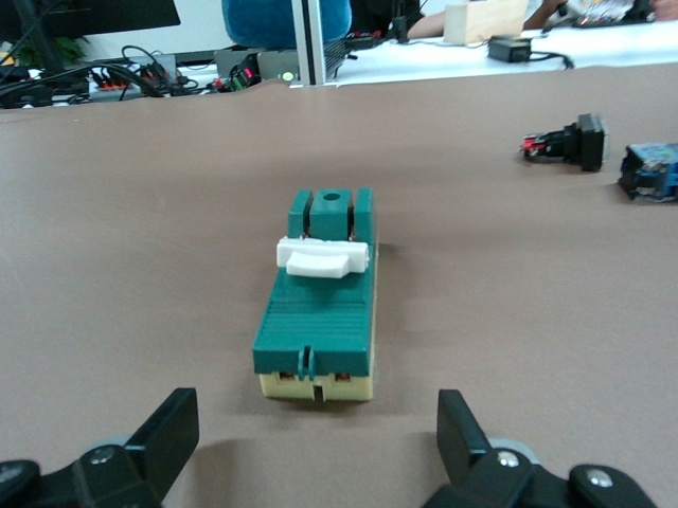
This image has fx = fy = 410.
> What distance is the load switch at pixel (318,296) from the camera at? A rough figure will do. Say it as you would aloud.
Seven inches.
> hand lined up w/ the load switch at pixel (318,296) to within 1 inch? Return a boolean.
False
